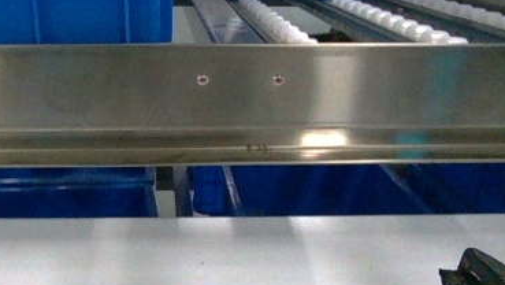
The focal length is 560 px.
To center on the steel rail, the arm must translate left.
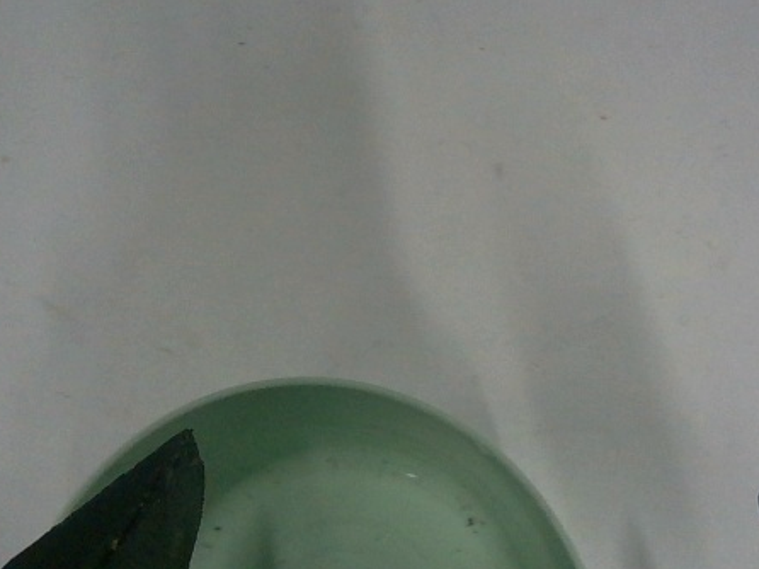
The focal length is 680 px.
To center on the green bowl seen at 378,551, the arm must translate left.
